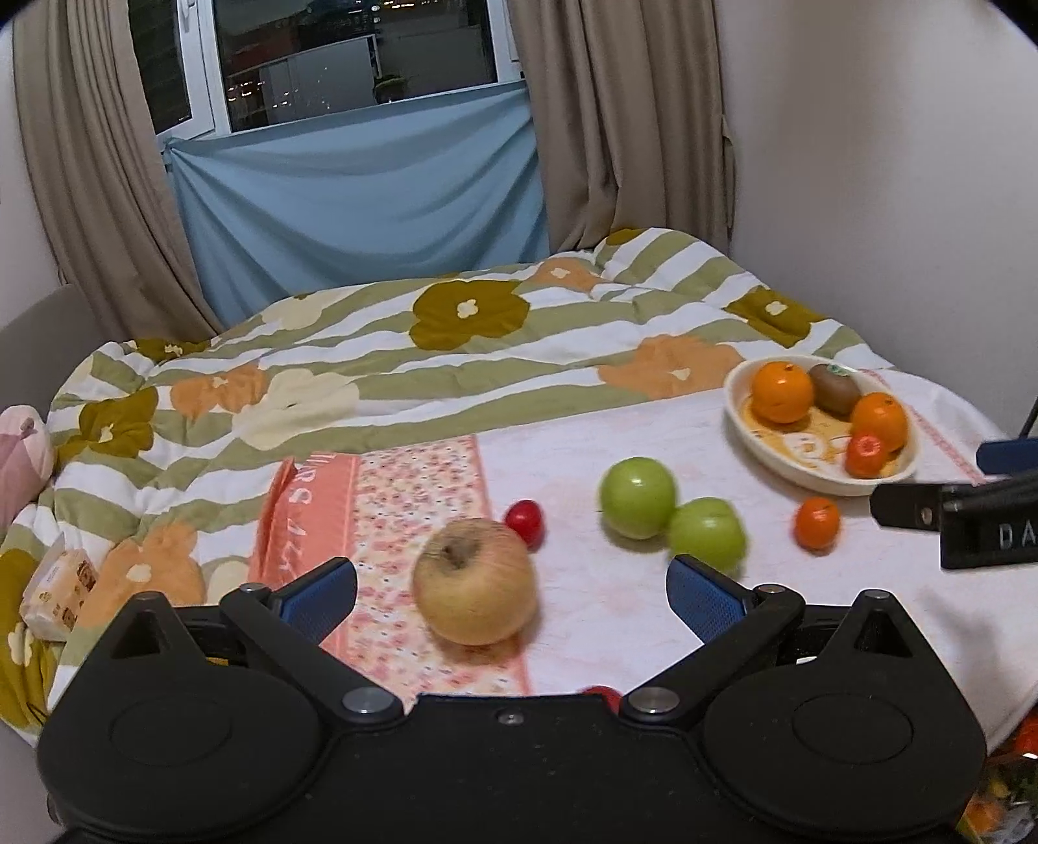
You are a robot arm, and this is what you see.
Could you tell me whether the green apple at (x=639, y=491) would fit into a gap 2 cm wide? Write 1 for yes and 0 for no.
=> 0
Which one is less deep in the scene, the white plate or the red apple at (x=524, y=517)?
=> red apple
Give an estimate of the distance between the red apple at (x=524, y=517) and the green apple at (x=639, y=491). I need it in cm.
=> 7.9
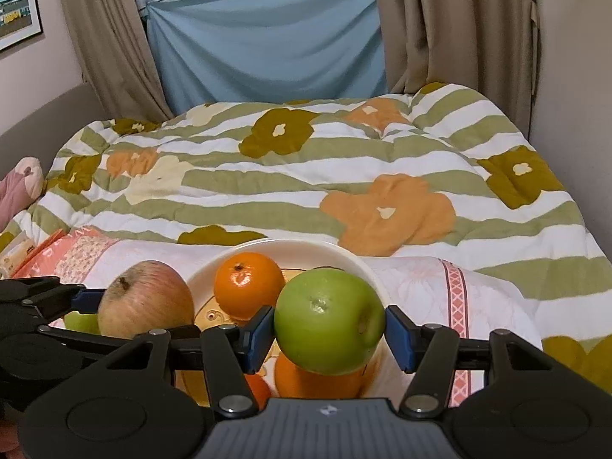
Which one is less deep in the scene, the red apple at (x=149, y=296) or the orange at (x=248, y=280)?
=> red apple
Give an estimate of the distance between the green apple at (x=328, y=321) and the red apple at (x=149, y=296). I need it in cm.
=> 12.1
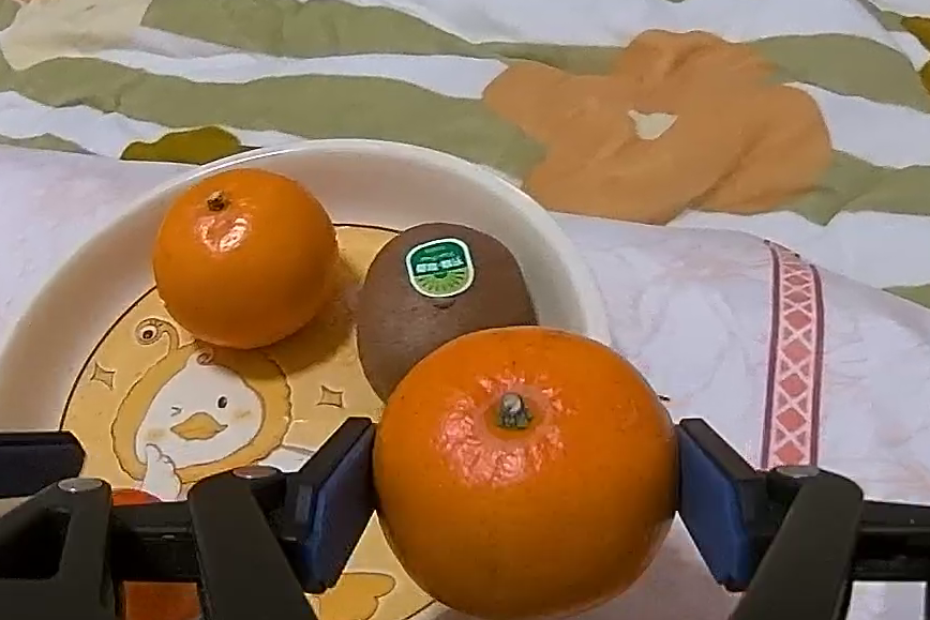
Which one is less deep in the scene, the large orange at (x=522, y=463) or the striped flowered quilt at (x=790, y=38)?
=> large orange
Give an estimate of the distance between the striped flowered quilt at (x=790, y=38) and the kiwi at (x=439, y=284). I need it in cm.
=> 54.4
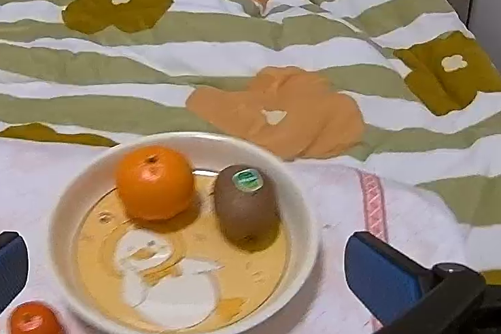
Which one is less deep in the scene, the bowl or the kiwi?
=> kiwi
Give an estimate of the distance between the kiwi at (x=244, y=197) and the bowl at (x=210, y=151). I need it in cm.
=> 7.7
